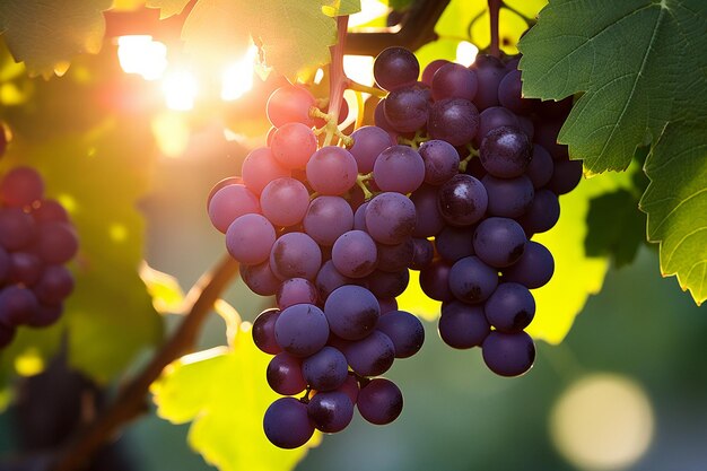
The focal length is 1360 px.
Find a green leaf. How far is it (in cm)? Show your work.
Location: (614, 227)
Opposite edges: (614, 263), (617, 190)
Span in the image = √((617 − 614)² + (263 − 190)²) = 73 px
Real span ≈ 3.4 cm
Distance = focal length × real span / span in the image = 1360 × 3.4 / 73 = 63.3 cm
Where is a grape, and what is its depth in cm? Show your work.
Location: (302, 330)
Opposite edges: (276, 339), (325, 321)
Span in the image = √((325 − 276)² + (339 − 321)²) = 52 px
Real span ≈ 1.6 cm
Distance = focal length × real span / span in the image = 1360 × 1.6 / 52 = 41.8 cm
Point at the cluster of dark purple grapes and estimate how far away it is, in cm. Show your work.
Location: (394, 230)
Opposite edges: (265, 434), (520, 81)
Span in the image = √((520 − 265)² + (434 − 81)²) = 435 px
Real span ≈ 13.9 cm
Distance = focal length × real span / span in the image = 1360 × 13.9 / 435 = 43.5 cm
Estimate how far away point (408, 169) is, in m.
0.422
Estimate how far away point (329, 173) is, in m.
0.419
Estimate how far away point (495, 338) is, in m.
0.451
